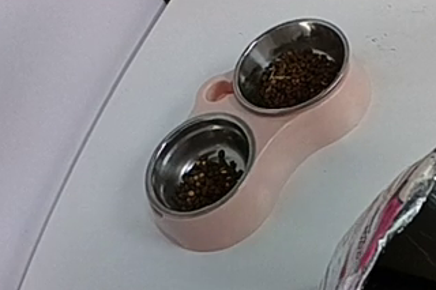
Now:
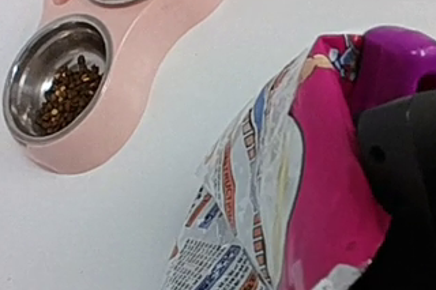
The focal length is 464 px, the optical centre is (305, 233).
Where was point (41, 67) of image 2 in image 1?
[186, 151]
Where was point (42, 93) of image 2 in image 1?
[182, 174]
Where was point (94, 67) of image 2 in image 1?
[233, 163]
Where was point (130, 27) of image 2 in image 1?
[273, 136]
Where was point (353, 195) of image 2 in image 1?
moved
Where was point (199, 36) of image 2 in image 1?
[329, 155]
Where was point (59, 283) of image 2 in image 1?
out of view
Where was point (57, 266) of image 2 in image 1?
out of view
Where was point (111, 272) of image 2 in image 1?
out of view
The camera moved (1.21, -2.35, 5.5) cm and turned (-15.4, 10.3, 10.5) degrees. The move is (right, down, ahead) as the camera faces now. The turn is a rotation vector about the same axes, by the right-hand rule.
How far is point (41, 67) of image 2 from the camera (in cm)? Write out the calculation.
Match in image 1: (186, 151)
Lens distortion: too large to triangulate
Depth ≈ 39.6 cm
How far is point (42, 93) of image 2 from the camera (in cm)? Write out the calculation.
Match in image 1: (182, 174)
Lens distortion: too large to triangulate
Depth ≈ 40.5 cm
